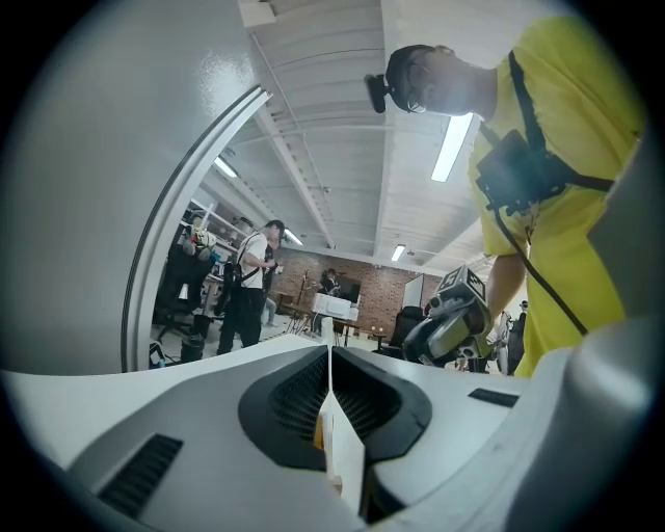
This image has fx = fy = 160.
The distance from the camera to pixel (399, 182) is 7 feet.
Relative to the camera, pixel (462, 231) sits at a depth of 9 feet.
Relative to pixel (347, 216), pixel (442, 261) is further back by 3 feet.
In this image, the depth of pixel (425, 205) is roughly 8 feet.
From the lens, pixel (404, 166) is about 6 feet away.
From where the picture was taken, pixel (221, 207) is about 11 feet away.
